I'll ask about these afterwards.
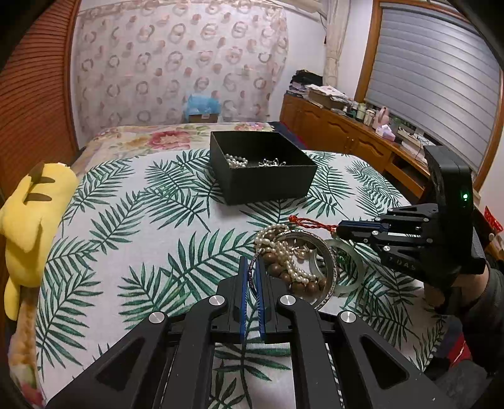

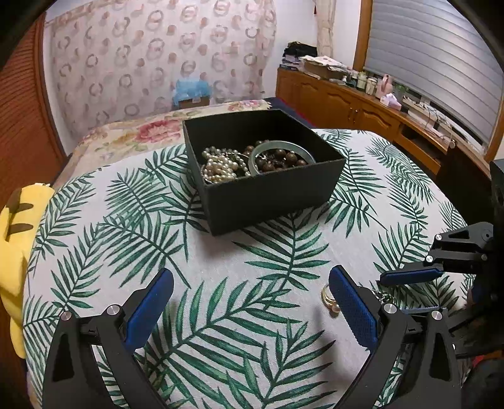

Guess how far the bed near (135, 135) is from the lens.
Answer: Around 87.2 centimetres
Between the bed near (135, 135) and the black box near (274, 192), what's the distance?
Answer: Around 106.7 centimetres
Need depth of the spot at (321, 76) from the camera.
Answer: Around 131.4 centimetres
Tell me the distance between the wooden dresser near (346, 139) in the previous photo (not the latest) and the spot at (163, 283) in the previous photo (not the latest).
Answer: Around 166.6 centimetres
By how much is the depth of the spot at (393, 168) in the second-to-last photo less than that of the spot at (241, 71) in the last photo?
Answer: 55.3 centimetres
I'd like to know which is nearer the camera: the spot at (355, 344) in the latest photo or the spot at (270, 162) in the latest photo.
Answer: The spot at (355, 344) in the latest photo
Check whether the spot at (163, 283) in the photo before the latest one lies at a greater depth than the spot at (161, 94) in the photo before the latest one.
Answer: Nope
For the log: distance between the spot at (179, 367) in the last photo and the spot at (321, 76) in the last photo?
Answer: Around 191.8 centimetres
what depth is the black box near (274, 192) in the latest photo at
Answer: Around 14.8 centimetres
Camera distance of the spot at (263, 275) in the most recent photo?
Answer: Around 14.1 centimetres
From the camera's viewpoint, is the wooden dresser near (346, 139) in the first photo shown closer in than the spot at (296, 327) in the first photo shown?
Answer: Nope
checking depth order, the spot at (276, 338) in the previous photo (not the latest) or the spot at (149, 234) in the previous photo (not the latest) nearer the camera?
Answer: The spot at (276, 338) in the previous photo (not the latest)
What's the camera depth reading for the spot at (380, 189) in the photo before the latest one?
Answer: Around 37.2 centimetres
